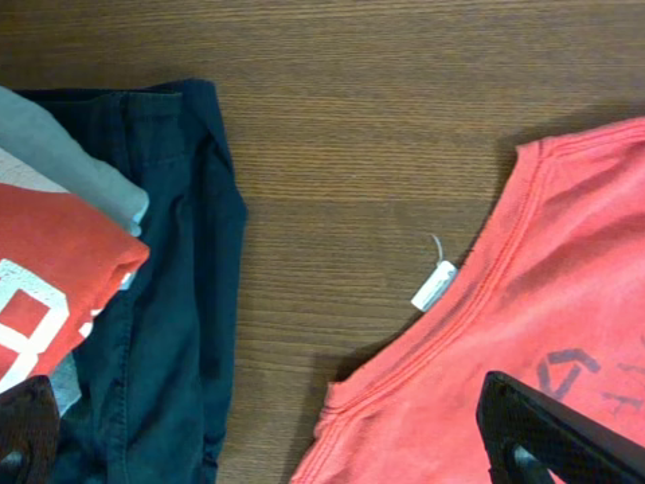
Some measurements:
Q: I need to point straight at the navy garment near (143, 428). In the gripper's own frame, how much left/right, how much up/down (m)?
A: Left: 0.066 meters and down: 0.114 meters.
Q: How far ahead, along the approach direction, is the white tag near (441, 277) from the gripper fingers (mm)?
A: Roughly 155 millimeters.
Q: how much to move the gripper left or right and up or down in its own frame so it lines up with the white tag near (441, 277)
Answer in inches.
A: Right: 4.0 inches and down: 2.4 inches.
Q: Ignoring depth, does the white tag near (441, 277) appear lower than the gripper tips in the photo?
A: No.
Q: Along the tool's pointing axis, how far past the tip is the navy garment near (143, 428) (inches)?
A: Roughly 3.5 inches.
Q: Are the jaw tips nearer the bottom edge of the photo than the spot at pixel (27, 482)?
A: No.
